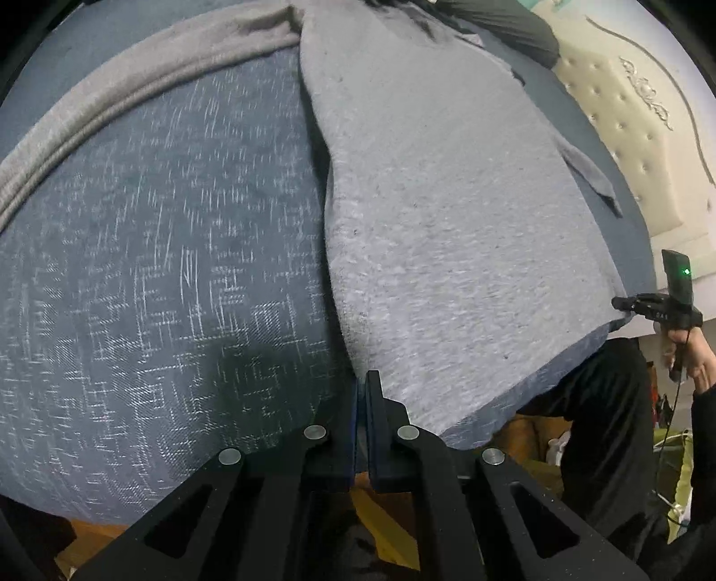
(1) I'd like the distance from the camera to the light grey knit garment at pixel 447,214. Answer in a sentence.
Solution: That's 0.212 meters.
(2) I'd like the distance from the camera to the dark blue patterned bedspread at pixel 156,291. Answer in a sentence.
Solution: That's 0.121 meters.
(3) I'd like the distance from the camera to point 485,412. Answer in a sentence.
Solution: That's 0.181 meters.
